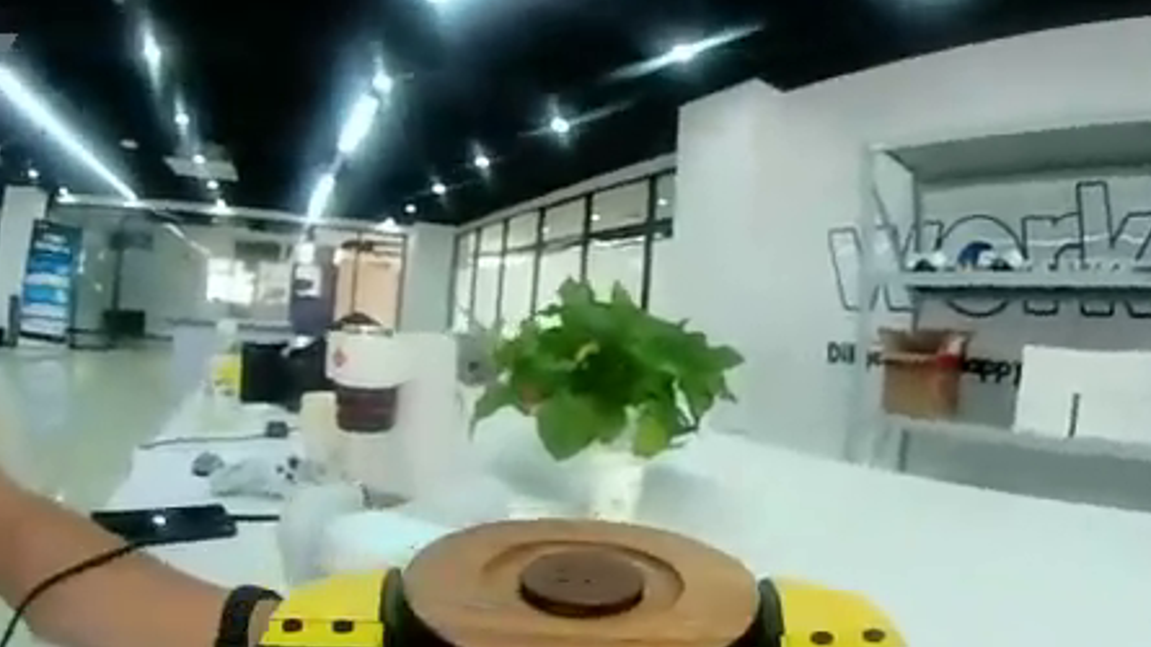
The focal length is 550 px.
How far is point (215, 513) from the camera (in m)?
0.438
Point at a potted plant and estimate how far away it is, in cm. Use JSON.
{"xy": [616, 384], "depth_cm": 69.5}
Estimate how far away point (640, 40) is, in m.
3.110
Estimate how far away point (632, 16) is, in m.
2.867
